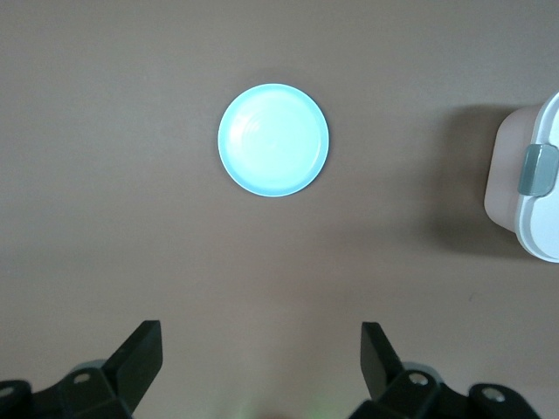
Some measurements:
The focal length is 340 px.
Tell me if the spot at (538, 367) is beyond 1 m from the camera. no
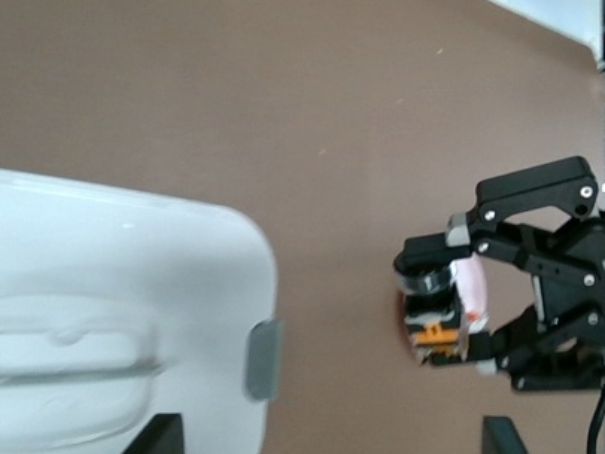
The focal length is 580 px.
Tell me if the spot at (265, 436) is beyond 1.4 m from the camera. no
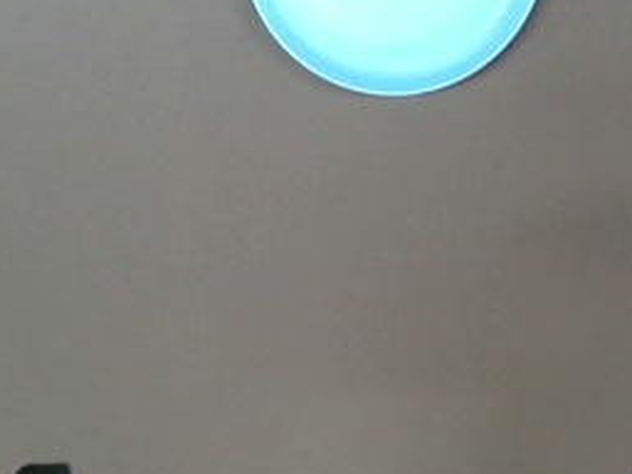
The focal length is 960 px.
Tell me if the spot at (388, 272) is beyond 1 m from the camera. no
